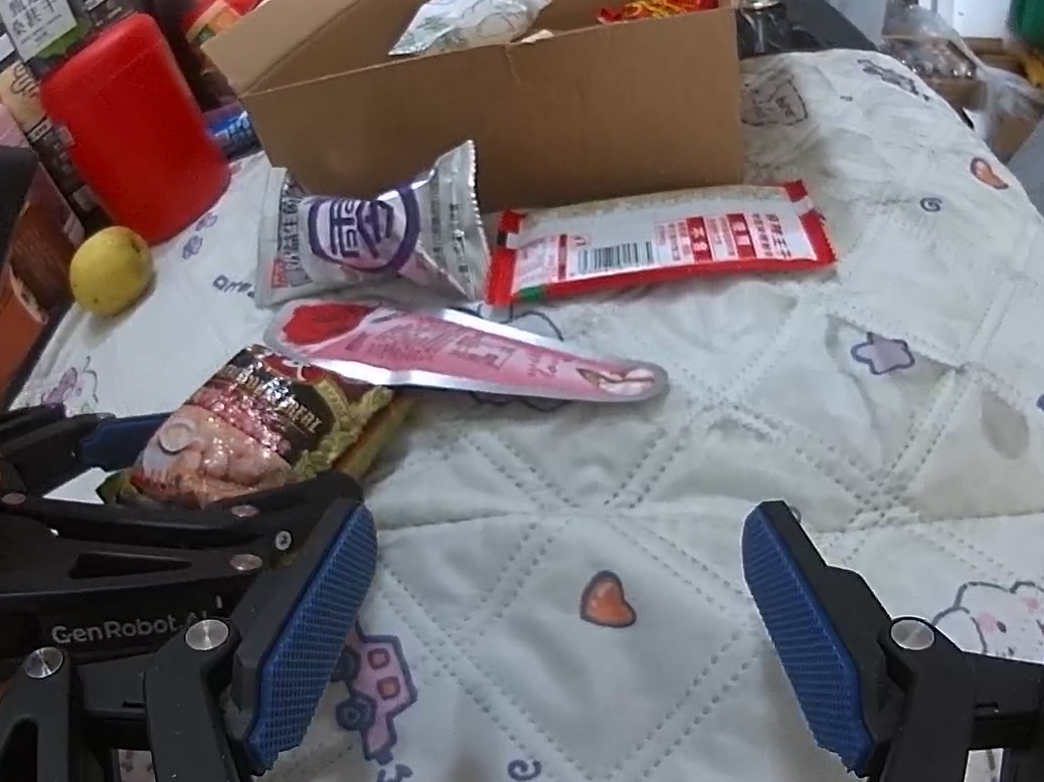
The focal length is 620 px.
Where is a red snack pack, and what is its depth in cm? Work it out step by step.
Position in the image: (709, 231)
Edge pixels: (492, 260), (822, 220)
Size in the image = √((822 - 492)² + (260 - 220)²) = 332 px
Actual size ≈ 13.7 cm
Distance from the camera = focal length · actual size / size in the image = 620 · 13.7 / 332 = 25.6 cm
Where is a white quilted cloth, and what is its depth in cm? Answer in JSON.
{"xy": [585, 767], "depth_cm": 12.8}
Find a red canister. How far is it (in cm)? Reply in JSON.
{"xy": [139, 141], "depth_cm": 32.5}
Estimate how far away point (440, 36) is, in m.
0.338
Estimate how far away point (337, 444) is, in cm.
18.5
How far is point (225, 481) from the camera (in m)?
0.158
